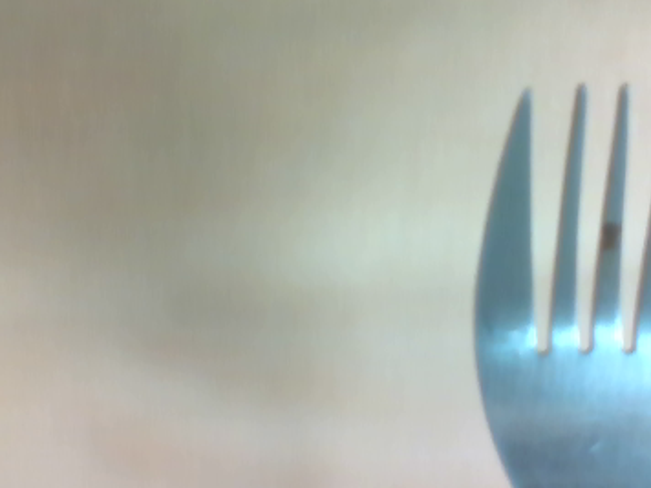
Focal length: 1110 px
Q: What's the camera's distance to the surface at (x=57, y=335)? Measure in inches. No need to be exact.
A: Around 9 inches.
Q: What distance is there between the surface at (x=57, y=335) and the surface at (x=277, y=192)? Measure in inches. No need to be exact.
A: Around 2 inches.
Q: depth from camera for the surface at (x=470, y=156)
Measure in inches. No need to be exact.
A: Around 8 inches.
Q: For this image, determine the depth of the surface at (x=169, y=238). Measure in inches. No need to be exact.
A: Around 9 inches.
Q: Is the surface at (x=304, y=90) more distant from the camera than 6 inches?
A: Yep.
